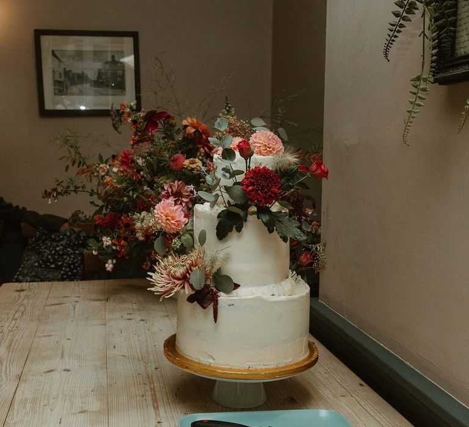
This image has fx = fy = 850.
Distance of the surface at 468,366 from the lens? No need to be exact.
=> Around 1.6 m
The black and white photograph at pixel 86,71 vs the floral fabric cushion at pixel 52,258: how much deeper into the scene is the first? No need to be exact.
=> Around 0.9 m
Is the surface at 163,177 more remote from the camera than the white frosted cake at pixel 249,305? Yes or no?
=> Yes
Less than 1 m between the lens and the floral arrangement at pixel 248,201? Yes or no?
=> No
